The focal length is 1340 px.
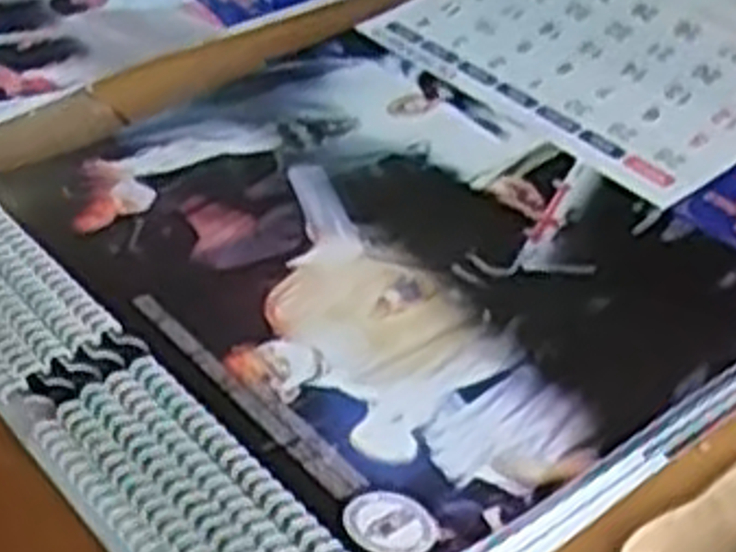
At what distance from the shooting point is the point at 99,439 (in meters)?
0.632

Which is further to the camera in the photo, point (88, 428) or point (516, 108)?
point (516, 108)

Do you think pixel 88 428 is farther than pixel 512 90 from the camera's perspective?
No

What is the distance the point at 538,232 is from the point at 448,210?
0.171ft

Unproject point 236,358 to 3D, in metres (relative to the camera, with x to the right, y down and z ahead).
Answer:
(-0.067, 0.042, 0.686)

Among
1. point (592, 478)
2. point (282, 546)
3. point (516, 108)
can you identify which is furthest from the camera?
point (516, 108)

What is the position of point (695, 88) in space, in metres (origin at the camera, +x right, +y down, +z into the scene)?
(0.207, -0.121, 0.874)

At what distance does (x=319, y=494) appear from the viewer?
61.6 centimetres

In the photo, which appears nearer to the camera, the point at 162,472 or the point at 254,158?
the point at 162,472

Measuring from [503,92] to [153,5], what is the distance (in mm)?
318

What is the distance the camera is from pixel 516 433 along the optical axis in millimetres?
663

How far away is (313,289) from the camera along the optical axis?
2.416ft

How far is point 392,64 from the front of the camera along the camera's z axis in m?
0.915

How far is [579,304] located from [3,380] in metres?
0.304

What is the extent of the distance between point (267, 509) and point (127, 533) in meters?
0.064

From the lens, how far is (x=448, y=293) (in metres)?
0.735

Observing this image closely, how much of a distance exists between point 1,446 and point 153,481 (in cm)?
12.4

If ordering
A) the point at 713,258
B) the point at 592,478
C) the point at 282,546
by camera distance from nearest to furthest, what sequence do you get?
the point at 282,546 → the point at 592,478 → the point at 713,258

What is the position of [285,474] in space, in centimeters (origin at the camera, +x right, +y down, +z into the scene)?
(-3.9, 9.1, 62.3)

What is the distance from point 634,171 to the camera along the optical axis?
82.2 centimetres

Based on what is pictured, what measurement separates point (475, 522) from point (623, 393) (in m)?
0.109

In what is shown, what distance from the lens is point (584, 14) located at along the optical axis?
946 millimetres

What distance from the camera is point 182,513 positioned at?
605mm
